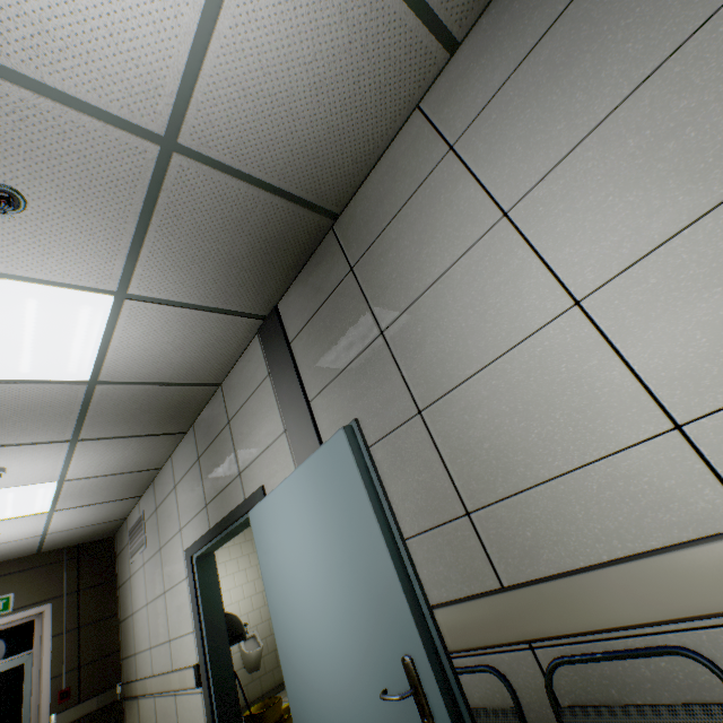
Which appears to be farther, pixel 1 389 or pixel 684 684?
pixel 1 389

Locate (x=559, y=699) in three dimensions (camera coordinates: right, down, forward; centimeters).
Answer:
(69, 117, 125)

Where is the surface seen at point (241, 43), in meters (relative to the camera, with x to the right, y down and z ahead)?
(-0.47, -1.24, 1.41)

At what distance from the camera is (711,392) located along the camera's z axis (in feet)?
3.37

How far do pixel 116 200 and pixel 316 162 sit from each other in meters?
1.00

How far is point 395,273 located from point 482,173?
604 millimetres

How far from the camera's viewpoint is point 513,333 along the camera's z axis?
1.45 m

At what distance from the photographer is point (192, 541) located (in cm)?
374

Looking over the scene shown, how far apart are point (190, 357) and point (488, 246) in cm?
241

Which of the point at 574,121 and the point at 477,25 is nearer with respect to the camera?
the point at 574,121

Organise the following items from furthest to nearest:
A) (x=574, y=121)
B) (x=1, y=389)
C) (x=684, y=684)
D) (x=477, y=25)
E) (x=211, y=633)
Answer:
(x=211, y=633) → (x=1, y=389) → (x=477, y=25) → (x=574, y=121) → (x=684, y=684)

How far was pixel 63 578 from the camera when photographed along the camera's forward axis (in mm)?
5633

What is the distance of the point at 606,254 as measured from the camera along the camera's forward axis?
4.04ft

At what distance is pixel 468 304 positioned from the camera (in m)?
1.60

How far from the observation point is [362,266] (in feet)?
6.95

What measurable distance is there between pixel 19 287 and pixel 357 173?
6.30 feet

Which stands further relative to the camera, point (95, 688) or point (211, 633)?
point (95, 688)

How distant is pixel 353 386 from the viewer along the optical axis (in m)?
2.11

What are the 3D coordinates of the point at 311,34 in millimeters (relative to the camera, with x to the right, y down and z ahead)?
(-204, -1324, 1464)

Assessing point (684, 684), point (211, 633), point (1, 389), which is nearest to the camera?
point (684, 684)

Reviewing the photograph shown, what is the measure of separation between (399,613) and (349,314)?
1.51 meters

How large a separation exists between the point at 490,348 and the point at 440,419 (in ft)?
1.32

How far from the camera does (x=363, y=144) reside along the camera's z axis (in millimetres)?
1933
